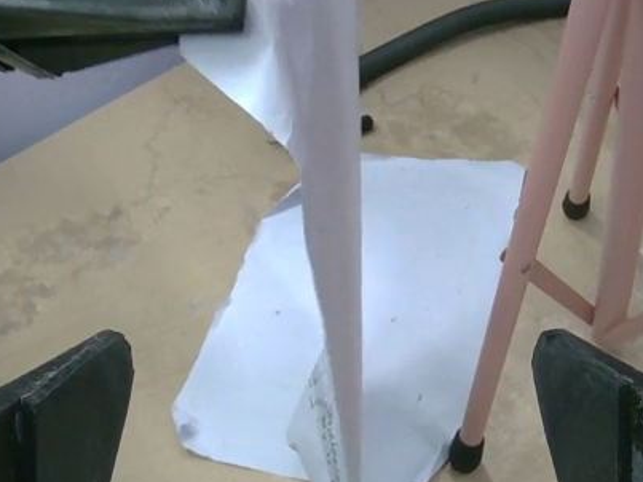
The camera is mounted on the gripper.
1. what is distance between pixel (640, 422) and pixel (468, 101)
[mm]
572 millimeters
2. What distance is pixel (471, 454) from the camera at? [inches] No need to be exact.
Around 16 inches.
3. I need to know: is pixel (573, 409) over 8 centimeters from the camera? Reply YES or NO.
YES
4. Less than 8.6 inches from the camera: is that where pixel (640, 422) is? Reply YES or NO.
YES
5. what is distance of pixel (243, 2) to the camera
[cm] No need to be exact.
Pixel (243, 2) sits about 19 centimeters away.
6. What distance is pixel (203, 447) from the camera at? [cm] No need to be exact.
It's roughly 46 centimeters from the lens.
